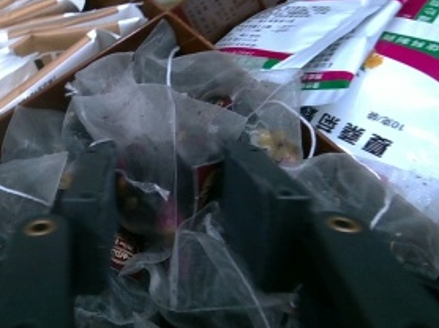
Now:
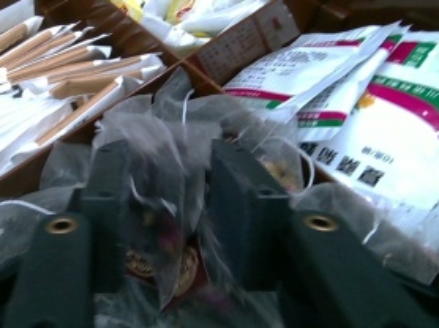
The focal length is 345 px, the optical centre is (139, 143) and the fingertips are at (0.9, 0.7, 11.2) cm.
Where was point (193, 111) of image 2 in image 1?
[179, 71]
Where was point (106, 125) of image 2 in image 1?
[78, 88]
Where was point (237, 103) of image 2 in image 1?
[229, 61]
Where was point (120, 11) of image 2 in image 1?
out of view
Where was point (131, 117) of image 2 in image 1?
[109, 79]
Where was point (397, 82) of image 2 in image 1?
[408, 39]
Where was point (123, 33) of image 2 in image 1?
out of view
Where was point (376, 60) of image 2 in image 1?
[386, 14]
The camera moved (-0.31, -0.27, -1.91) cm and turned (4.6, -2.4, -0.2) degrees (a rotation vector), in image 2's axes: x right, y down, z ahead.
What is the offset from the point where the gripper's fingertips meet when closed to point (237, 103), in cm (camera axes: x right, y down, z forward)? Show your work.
Same point in image 1: (229, 61)
Lens distortion: small
Without the rotation = (229, 61) rotated by (-4.6, 2.4, 0.2) degrees = (243, 89)
Shift in y = 89 - 103 = -14 px
Pixels from centre = 89 - 143 = -54 px
Depth = (focal length * move down - pixels from centre * move ahead) / shift = (345 * (-0.27) - (-54) * (-1.91)) / (-14) = (-93.15 - 103.14) / (-14) = -196.29 / (-14) = 14.0 cm
Right of the camera = (x - centre x) * depth / focal length = (237 - 139) * 14.0 / 345 = 4.0 cm
Down from the camera = (y - centre y) * depth / focal length = (103 - 143) * 14.0 / 345 = -1.6 cm
From the fingertips = (right, down, depth) - fingertips = (4.0, -1.6, 14.0) - (0.9, 0.7, 11.2) = (3.1, -2.3, 2.8) cm
If I closed now, would that point be between the fingertips? no
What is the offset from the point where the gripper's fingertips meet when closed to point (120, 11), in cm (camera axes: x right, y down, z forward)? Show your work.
Same point in image 1: out of view, so can't triangulate
Depth ~ 17.6 cm
Right of the camera = (x - centre x) * depth / focal length = (120 - 139) * 17.6 / 345 = -1.0 cm
Down from the camera = (y - centre y) * depth / focal length = (11 - 143) * 17.6 / 345 = -6.7 cm
From the fingertips = (right, down, depth) - fingertips = (-1.0, -6.7, 17.6) - (0.9, 0.7, 11.2) = (-1.9, -7.4, 6.4) cm
If I closed now, would that point be between the fingertips? no
